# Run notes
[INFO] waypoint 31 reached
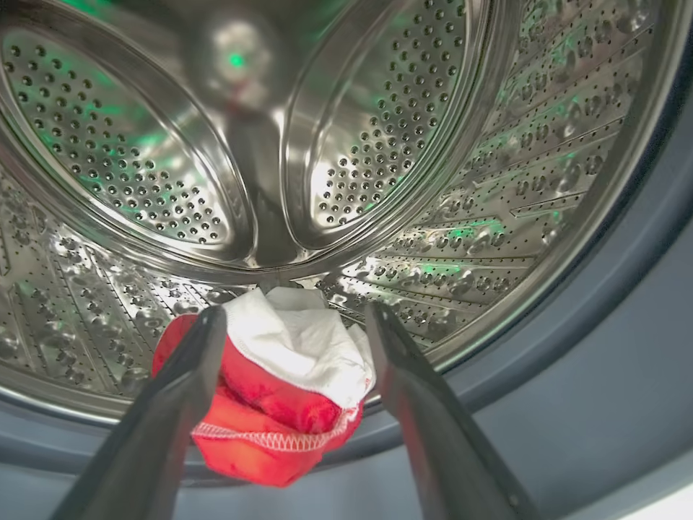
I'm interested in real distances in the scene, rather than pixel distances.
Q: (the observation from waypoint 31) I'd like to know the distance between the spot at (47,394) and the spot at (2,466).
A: approximately 1.8 inches
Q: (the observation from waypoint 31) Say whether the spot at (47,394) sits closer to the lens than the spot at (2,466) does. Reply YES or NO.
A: NO
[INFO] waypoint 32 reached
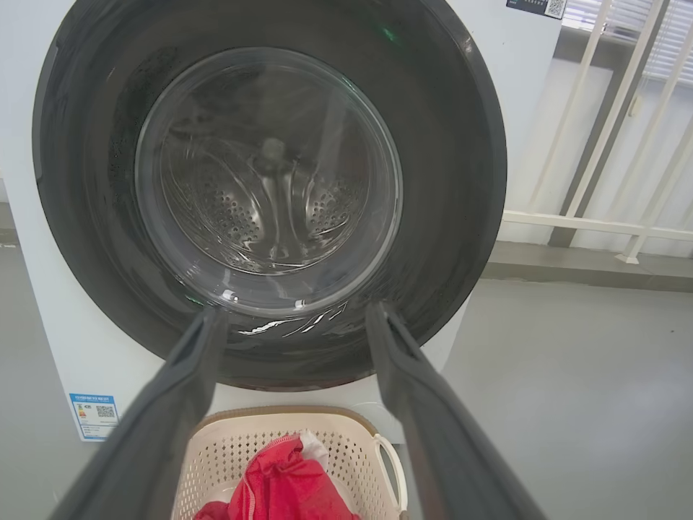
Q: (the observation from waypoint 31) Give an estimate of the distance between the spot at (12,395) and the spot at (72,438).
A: approximately 1.5 inches
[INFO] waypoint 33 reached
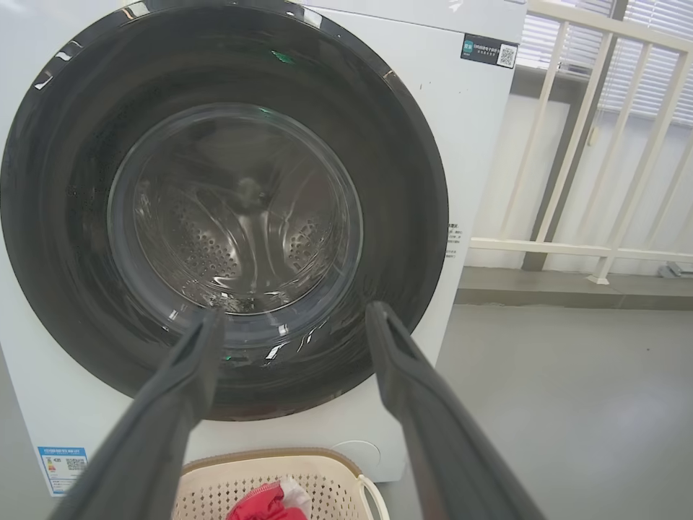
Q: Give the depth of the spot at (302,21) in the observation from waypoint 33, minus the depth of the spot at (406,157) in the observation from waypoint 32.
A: -3.2 inches
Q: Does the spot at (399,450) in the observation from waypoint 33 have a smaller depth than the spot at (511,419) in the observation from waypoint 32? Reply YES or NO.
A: YES
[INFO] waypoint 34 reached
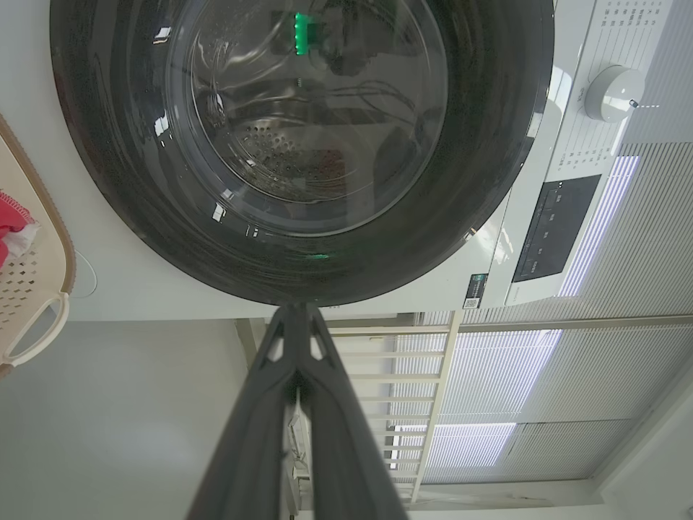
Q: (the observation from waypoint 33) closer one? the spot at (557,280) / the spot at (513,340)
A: the spot at (513,340)
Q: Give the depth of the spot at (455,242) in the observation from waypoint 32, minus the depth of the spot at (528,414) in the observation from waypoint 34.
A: -72.9 inches
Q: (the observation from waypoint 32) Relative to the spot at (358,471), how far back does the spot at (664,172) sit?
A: approximately 35.1 inches
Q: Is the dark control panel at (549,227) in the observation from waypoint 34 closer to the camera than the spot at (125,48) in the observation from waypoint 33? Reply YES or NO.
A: NO
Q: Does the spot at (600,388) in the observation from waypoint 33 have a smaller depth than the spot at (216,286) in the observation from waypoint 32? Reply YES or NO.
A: NO
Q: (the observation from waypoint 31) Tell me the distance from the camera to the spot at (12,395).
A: approximately 6.4 inches
